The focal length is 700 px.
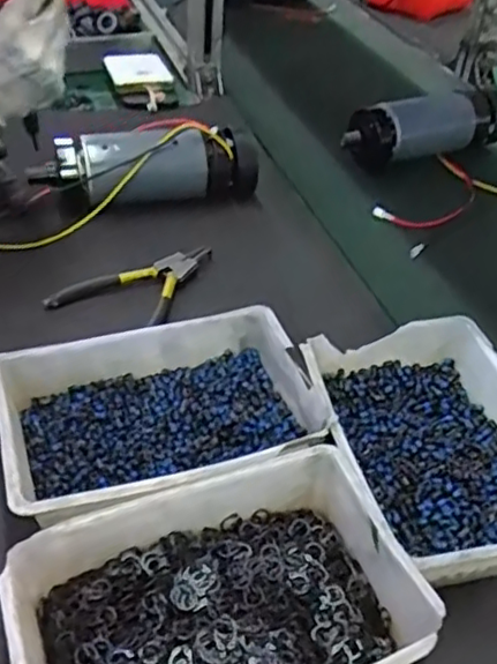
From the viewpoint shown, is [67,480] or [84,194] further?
[84,194]

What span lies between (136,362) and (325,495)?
0.575 feet

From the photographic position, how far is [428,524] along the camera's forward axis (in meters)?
0.441

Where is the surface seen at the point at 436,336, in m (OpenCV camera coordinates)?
(0.146, 0.004, 0.541)

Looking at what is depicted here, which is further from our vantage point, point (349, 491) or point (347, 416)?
point (347, 416)

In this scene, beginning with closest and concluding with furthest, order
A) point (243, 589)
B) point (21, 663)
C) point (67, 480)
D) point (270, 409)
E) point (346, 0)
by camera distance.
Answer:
point (21, 663)
point (243, 589)
point (67, 480)
point (270, 409)
point (346, 0)

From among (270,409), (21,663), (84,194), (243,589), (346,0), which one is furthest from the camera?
(346,0)

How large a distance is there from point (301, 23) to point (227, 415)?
1200 mm

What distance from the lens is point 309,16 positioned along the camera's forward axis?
58.48 inches

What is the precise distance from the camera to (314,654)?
36.1cm

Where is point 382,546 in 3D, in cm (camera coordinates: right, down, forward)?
(7.4, 11.9, 38.0)

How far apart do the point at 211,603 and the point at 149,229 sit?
460 millimetres

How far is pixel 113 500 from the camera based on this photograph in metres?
0.395

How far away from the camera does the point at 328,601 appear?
38.5 cm

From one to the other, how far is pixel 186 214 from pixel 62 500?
1.403 feet

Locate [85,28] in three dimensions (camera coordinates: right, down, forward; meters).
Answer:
(-0.235, -0.437, 1.051)

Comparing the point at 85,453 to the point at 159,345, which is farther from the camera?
the point at 159,345

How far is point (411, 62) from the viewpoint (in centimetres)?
140.0

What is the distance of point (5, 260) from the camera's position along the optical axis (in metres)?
0.705

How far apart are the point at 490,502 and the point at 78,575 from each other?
0.263 meters

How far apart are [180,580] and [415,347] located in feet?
0.869

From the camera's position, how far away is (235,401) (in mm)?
514

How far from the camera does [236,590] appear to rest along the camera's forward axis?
38.4 centimetres
